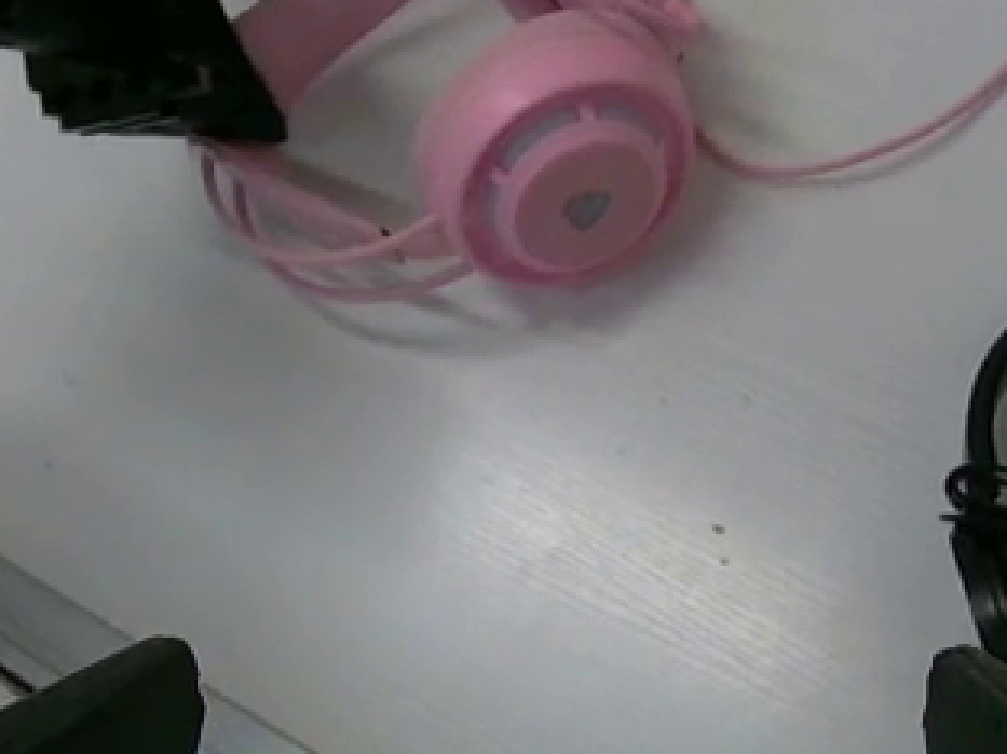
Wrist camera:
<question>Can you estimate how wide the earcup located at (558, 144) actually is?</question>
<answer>98 millimetres</answer>
